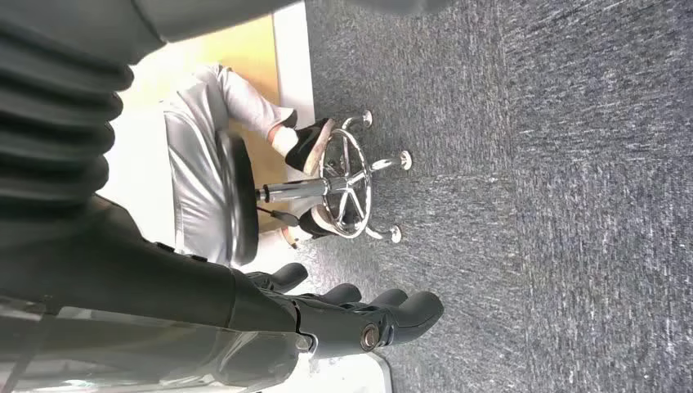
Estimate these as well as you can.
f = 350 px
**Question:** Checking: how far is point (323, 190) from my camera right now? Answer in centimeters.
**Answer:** Approx. 109.7 cm

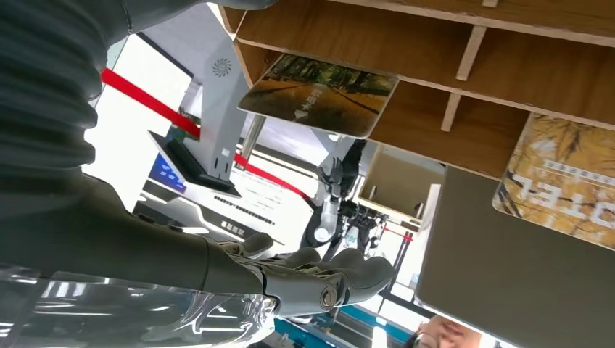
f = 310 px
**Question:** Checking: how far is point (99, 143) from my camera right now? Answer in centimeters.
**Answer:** Approx. 291.3 cm

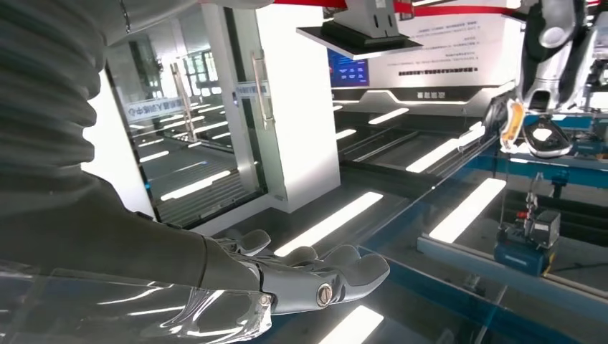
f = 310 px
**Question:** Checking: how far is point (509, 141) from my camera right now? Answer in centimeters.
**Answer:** Approx. 177.7 cm

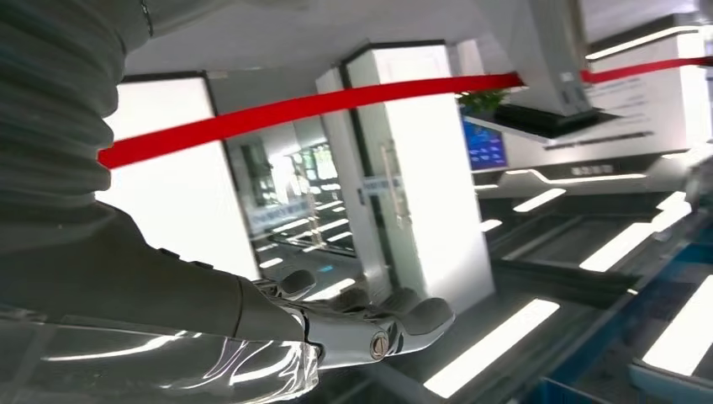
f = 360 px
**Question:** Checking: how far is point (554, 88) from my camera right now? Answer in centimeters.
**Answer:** Approx. 113.0 cm

